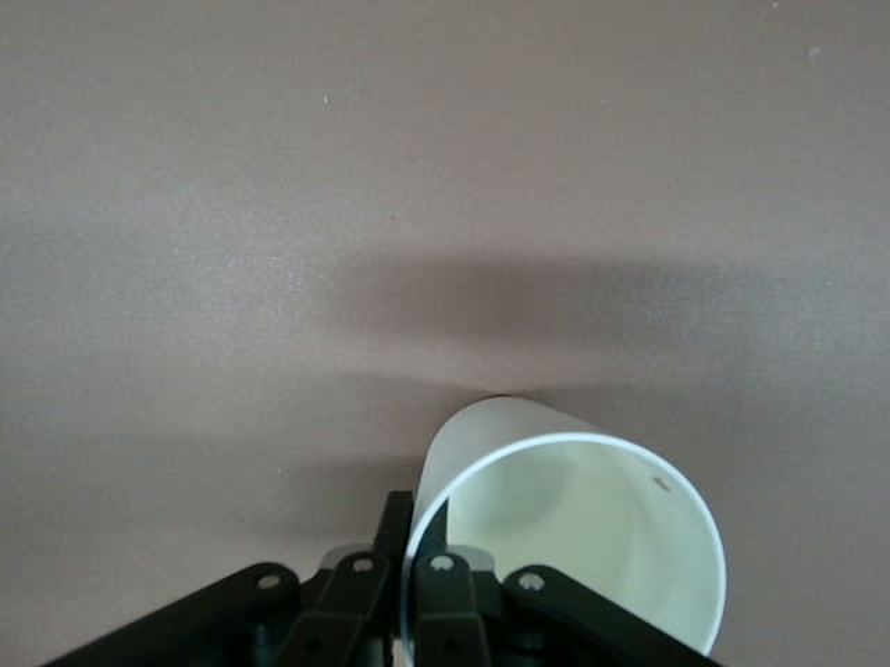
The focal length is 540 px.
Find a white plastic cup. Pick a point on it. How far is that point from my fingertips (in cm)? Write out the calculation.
Where the fingertips would meet: pixel (415, 543), depth: about 16.4 cm
White plastic cup: pixel (543, 489), depth: about 20.1 cm
Ahead = object depth - fingertip depth = 20.1 - 16.4 = 3.7 cm
Right of the fingertips: about 4.5 cm
Down from the fingertips: about -0.6 cm
Distance = sqrt(ahead^2 + right^2 + down^2) = sqrt(3.7^2 + 4.5^2 + (-0.6)^2) = 5.9 cm
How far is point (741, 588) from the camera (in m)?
0.212
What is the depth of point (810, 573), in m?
0.212
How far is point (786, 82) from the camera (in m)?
0.195
